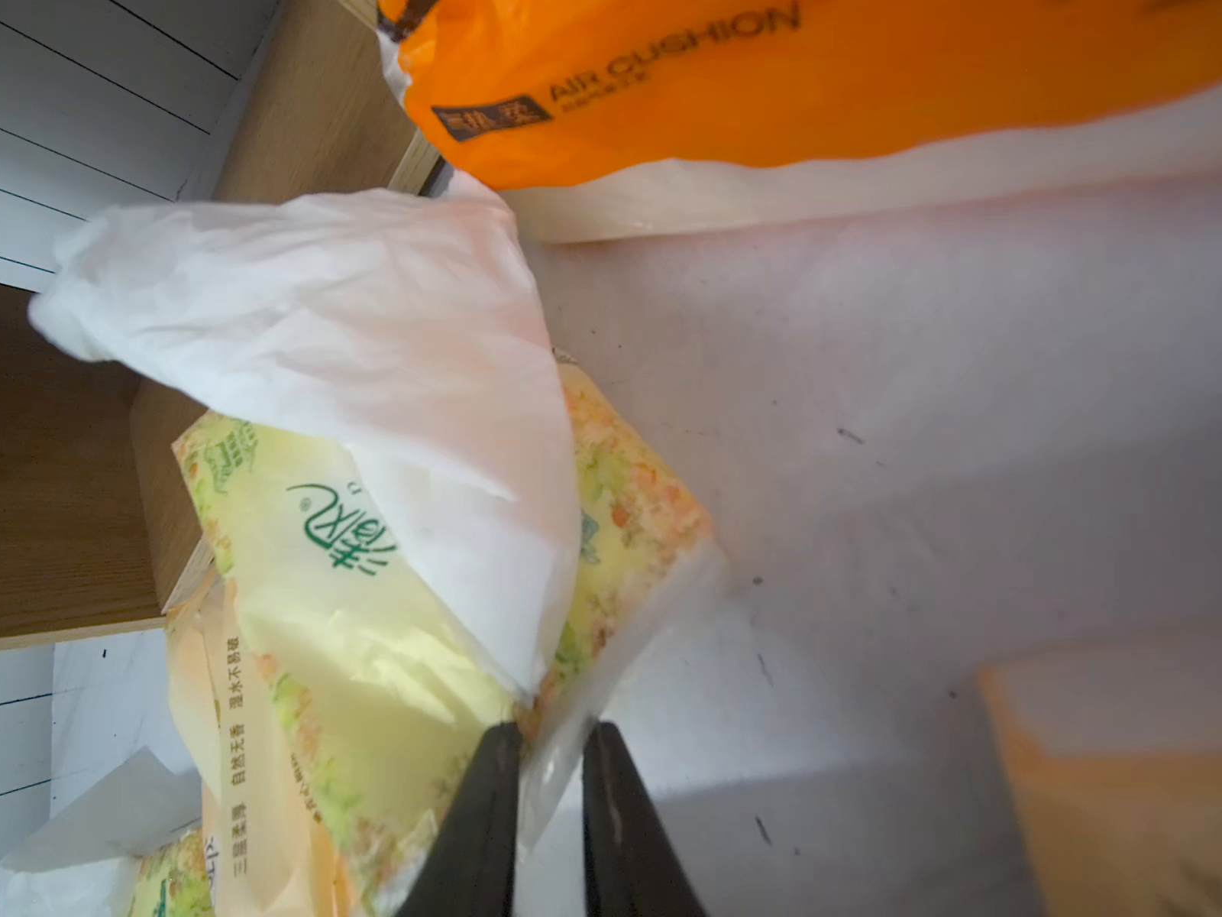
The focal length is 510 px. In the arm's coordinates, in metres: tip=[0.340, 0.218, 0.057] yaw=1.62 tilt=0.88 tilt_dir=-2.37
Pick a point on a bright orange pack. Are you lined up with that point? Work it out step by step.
Bright orange pack: pixel (648, 116)
Spot straight below the gripper: (558, 751)
Gap right in the picture ~ 0.026 m
Gap up in the picture ~ 0.104 m
Picture right, in the arm's axes = (cos(yaw), sin(yaw)) = (cos(1.62), sin(1.62)) = (-0.049, 0.999)
Picture up, in the arm's axes = (-sin(yaw), cos(yaw)) = (-0.999, -0.049)
Move = gap right * picture right + gap up * picture up = 0.026 * (-0.049, 0.999) + 0.104 * (-0.999, -0.049) = (-0.105, 0.021) m
New position = tip + move = (0.340, 0.218) + (-0.105, 0.021) = (0.235, 0.239) m
Distance to move = sqrt((-0.105)**2 + 0.021**2) = 0.107 m
Lined up (within 0.02 m)? 0.107 >= 0.02, so no
